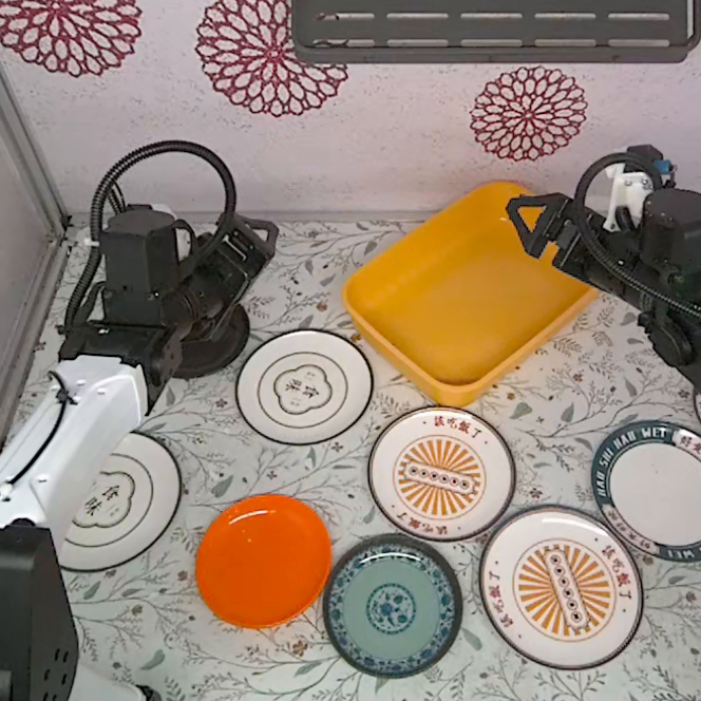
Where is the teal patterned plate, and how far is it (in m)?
(392, 606), 0.858 m
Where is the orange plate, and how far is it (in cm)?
(266, 561), 87.5 cm
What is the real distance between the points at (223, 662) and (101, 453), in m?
0.379
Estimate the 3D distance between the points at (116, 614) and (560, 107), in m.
0.876
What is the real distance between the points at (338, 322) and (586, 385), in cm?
35.3
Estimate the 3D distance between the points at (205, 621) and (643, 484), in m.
0.535
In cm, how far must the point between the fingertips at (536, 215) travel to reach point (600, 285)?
12.7
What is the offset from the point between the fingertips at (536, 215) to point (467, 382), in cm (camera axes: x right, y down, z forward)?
-6.7, 19.5, 10.3
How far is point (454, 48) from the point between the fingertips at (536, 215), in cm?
25.1
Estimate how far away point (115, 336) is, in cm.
63.5
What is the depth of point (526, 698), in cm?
80.5
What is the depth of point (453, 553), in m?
0.899
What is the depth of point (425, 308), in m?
1.110
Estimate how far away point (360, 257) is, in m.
1.194
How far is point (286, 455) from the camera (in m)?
0.981
